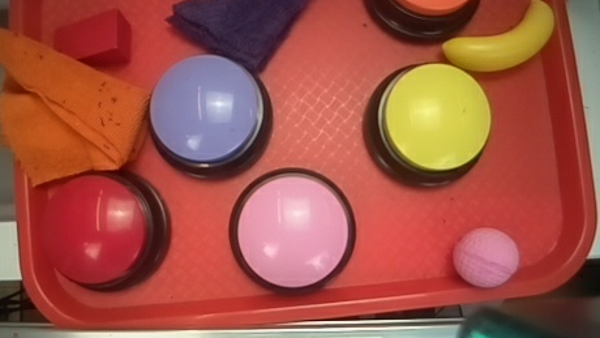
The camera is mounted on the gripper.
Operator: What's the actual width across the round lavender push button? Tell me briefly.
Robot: The breadth of the round lavender push button is about 7.6cm.
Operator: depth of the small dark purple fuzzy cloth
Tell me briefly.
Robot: The range from the camera to the small dark purple fuzzy cloth is 29.9cm.
